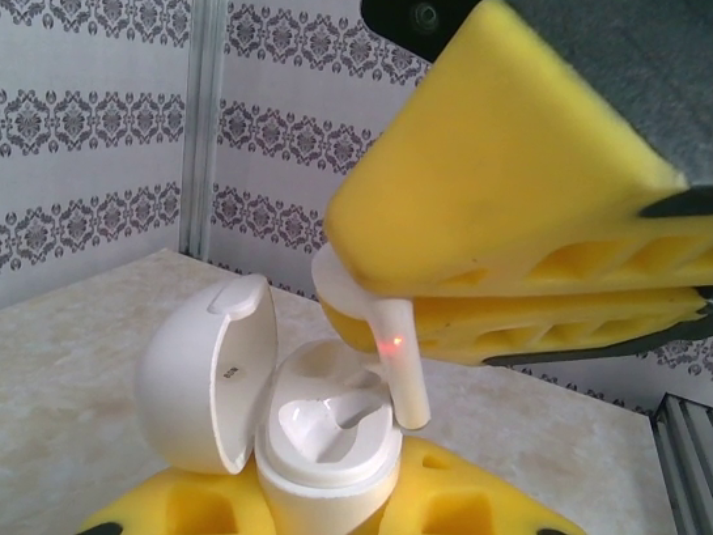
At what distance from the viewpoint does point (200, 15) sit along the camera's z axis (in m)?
0.742

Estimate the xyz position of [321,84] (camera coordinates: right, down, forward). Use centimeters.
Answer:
(-5.0, -25.7, 72.7)

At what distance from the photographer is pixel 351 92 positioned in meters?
0.716

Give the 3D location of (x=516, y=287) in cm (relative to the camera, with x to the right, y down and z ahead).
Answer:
(2.2, 0.3, 7.2)

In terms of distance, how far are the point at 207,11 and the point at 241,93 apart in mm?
122

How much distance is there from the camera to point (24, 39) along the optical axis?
52.2cm

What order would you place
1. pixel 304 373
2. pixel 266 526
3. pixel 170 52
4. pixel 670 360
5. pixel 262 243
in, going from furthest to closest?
pixel 262 243 → pixel 170 52 → pixel 670 360 → pixel 304 373 → pixel 266 526

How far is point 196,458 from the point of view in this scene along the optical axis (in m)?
0.064

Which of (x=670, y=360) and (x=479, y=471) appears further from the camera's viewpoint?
(x=670, y=360)

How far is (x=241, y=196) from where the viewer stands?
82.6 cm

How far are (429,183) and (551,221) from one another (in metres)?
0.016

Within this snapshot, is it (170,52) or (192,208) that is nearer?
(170,52)

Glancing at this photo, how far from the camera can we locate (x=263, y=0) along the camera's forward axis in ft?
2.376

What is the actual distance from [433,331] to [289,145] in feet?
2.375

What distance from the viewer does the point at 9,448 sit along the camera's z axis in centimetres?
38.0

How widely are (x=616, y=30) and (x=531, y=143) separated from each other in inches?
0.80

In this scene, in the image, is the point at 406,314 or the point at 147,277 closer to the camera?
the point at 406,314

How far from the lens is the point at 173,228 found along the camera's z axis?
83.1cm

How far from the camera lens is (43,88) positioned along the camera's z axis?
557 millimetres

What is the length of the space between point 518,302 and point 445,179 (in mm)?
26

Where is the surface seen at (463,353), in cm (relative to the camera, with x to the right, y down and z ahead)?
(2.0, 1.6, 9.6)

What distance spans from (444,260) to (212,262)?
2.803 ft

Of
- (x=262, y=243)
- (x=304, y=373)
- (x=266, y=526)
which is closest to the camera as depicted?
(x=266, y=526)
